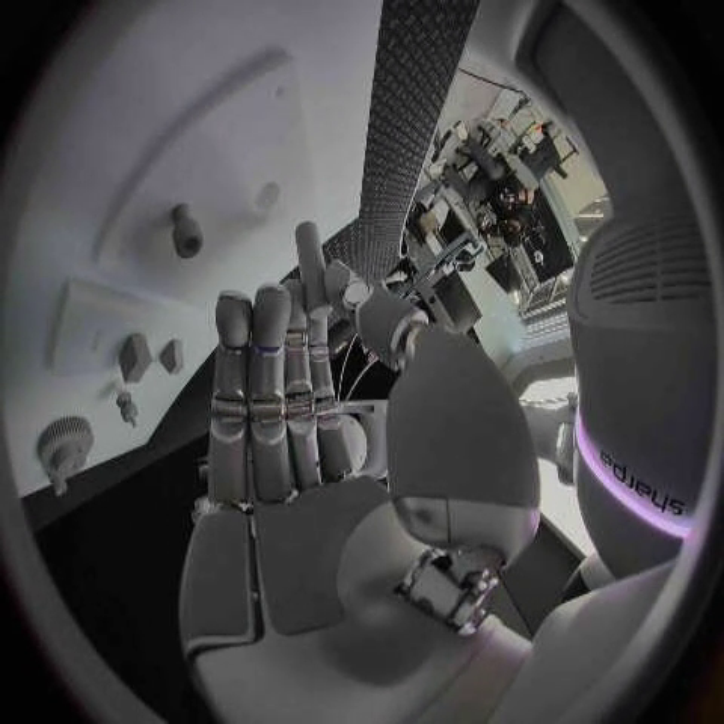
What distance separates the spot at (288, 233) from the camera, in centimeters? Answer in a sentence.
The camera is separated from the spot at (288, 233) by 14.8 cm.
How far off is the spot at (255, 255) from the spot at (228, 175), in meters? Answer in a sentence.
The actual distance between the spot at (228, 175) and the spot at (255, 255) is close to 0.070 m.
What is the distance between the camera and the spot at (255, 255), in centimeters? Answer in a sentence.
Measured from the camera, the spot at (255, 255) is 13.9 cm away.
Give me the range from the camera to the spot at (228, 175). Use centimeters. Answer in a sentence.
Along the camera's viewing axis, the spot at (228, 175) is 7.2 cm out.
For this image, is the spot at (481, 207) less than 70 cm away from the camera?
No
